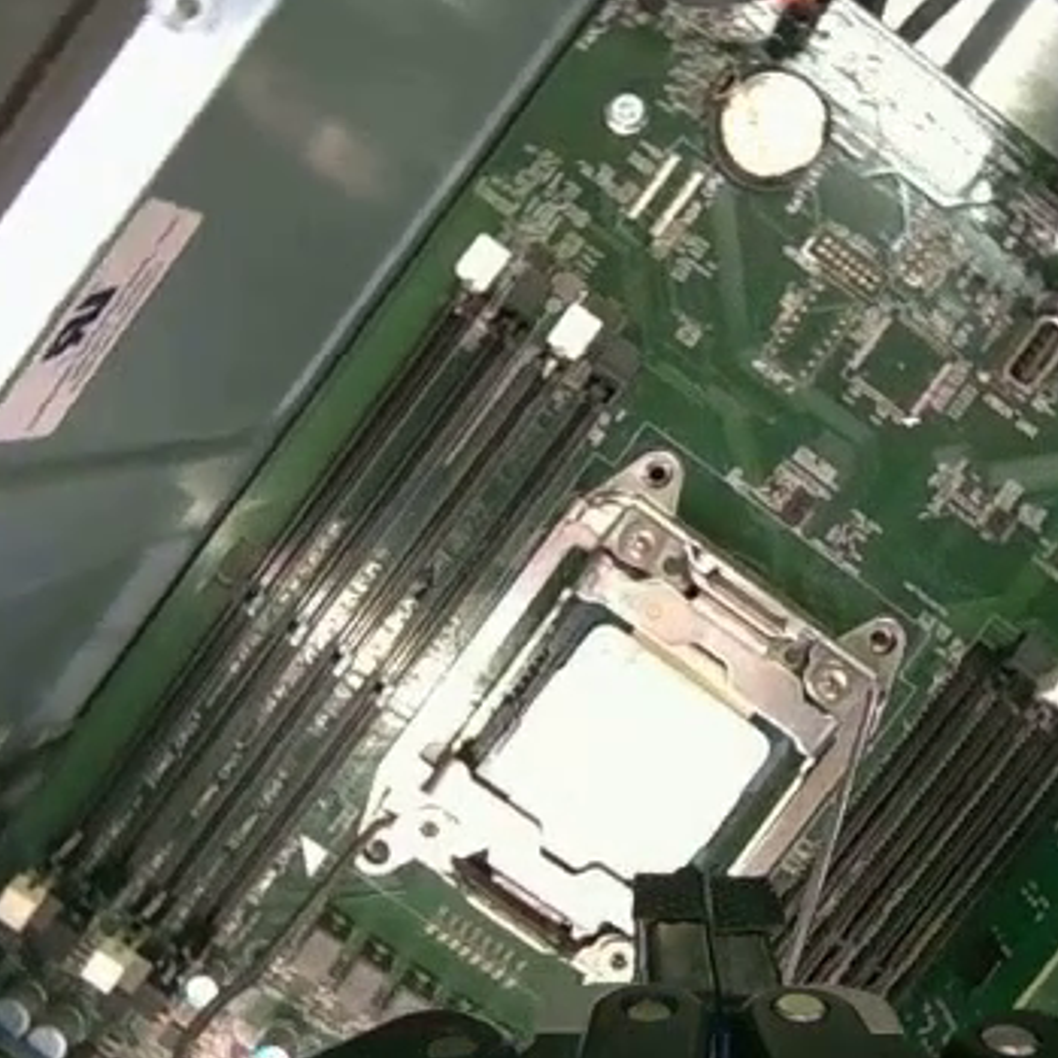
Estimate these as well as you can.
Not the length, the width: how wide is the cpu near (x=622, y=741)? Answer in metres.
That'd be about 0.045 metres.
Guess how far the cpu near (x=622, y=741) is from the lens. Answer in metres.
Its depth is about 0.234 metres.
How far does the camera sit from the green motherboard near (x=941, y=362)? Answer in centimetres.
24.0 centimetres or so.
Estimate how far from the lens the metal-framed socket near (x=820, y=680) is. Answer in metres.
Roughly 0.236 metres.
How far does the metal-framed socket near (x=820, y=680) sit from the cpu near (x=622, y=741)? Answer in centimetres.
I get 4.0 centimetres.
